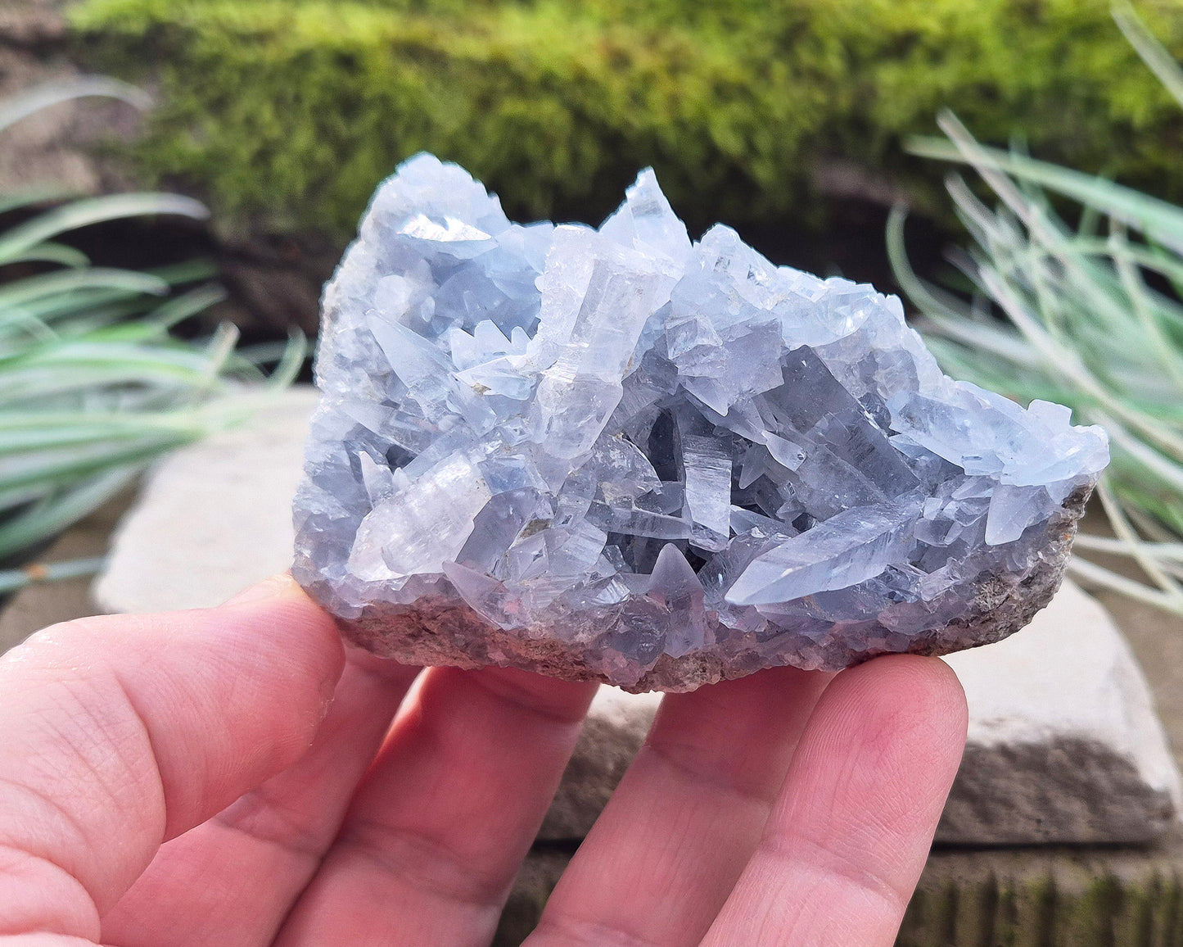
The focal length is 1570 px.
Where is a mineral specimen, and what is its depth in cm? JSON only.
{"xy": [654, 457], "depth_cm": 19.3}
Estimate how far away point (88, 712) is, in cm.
17.8
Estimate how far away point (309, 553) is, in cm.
19.2
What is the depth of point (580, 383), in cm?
17.9
